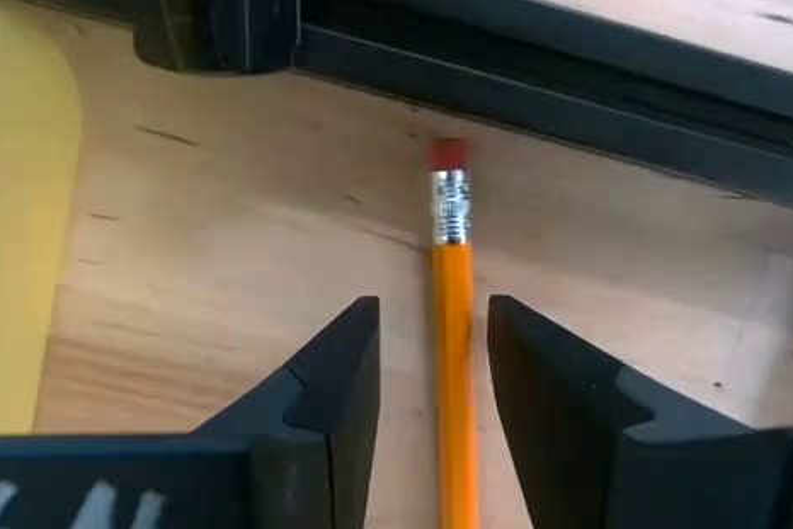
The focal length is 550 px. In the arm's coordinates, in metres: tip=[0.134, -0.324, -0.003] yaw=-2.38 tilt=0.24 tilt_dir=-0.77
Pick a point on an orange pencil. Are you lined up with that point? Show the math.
Orange pencil: at (450, 341)
Where the gripper would land: (441, 313)
Offset right in the image ~ 0.002 m
Offset up in the image ~ -0.006 m
Image right, in the arm's axes = (cos(yaw), sin(yaw)) = (cos(-2.38), sin(-2.38)) = (-0.724, -0.690)
Image up, in the arm's axes = (-sin(yaw), cos(yaw)) = (0.690, -0.724)
Move = offset right * image right + offset up * image up = 0.002 * (-0.724, -0.690) + (-0.006) * (0.690, -0.724) = (-0.006, 0.003) m
New position = tip + move = (0.134, -0.324) + (-0.006, 0.003) = (0.128, -0.321) m
Distance to move = sqrt((-0.006)**2 + 0.003**2) = 0.007 m
Lined up (within 0.02 m)? 0.007 < 0.02, so yes
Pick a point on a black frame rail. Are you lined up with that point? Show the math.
Black frame rail: at (548, 79)
Where the gripper would land: (441, 313)
Offset right in the image ~ 0.017 m
Offset up in the image ~ 0.045 m
Image right, in the arm's axes = (cos(yaw), sin(yaw)) = (cos(-2.38), sin(-2.38)) = (-0.724, -0.690)
Image up, in the arm's axes = (-sin(yaw), cos(yaw)) = (0.690, -0.724)
Move = offset right * image right + offset up * image up = 0.017 * (-0.724, -0.690) + 0.045 * (0.690, -0.724) = (0.019, -0.044) m
New position = tip + move = (0.134, -0.324) + (0.019, -0.044) = (0.153, -0.368) m
Distance to move = sqrt(0.019**2 + (-0.044)**2) = 0.048 m
Lined up (within 0.02 m)? 0.048 >= 0.02, so no
